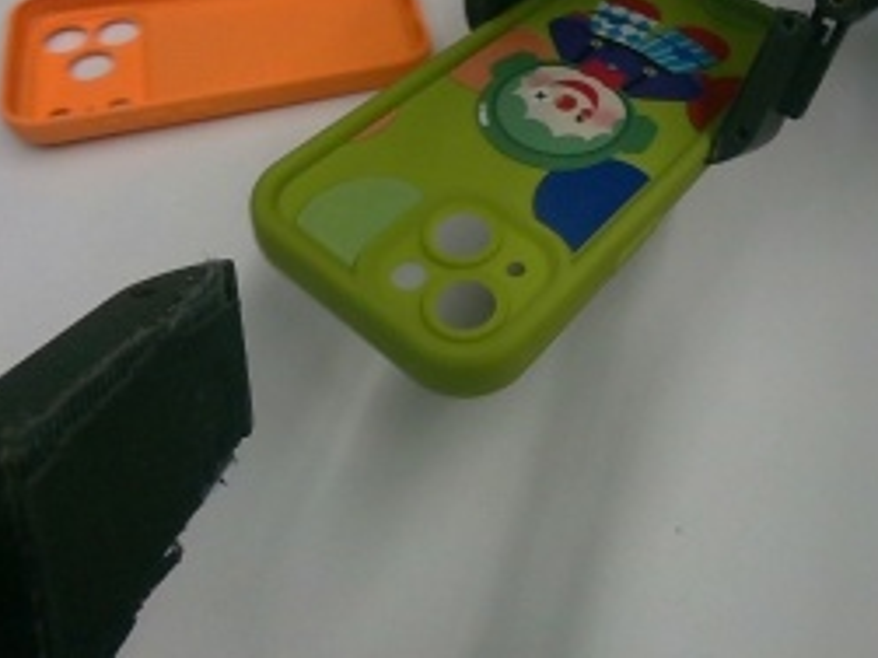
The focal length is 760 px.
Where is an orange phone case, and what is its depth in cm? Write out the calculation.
Position in the image: (222, 40)
Edge pixels: (2, 76), (417, 10)
Apparent span = √((417 − 2)² + (76 − 10)²) = 420 px
Real span ≈ 15.3 cm
Distance = focal length × real span ÷ apparent span = 760 × 15.3 ÷ 420 = 27.7 cm
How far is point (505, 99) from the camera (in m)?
0.196
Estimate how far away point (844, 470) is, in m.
0.217
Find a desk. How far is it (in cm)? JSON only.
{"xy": [788, 432], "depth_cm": 22.3}
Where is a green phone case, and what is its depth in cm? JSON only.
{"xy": [508, 176], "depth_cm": 18.0}
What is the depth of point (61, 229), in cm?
24.8
